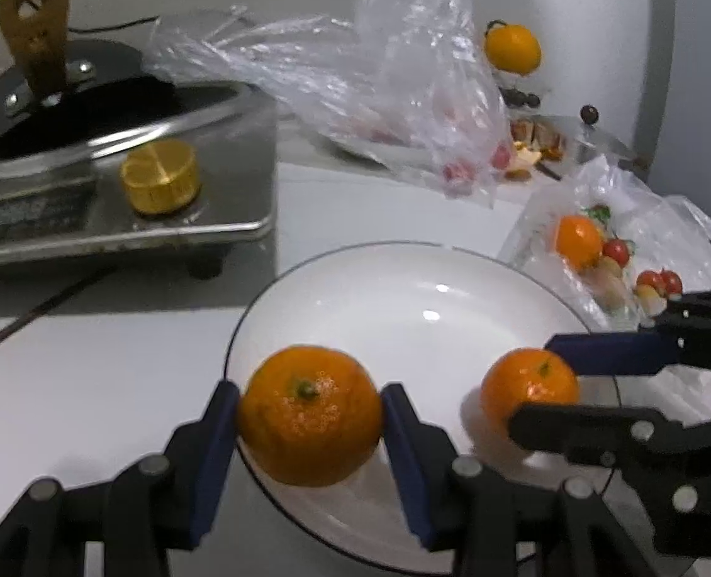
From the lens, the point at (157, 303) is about 21.4 cm away.
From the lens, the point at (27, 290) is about 20.7 cm away.
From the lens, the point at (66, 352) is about 17.4 cm away.
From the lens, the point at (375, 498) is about 12.7 cm away.
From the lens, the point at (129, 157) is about 15.5 cm away.
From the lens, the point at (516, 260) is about 24.1 cm away.
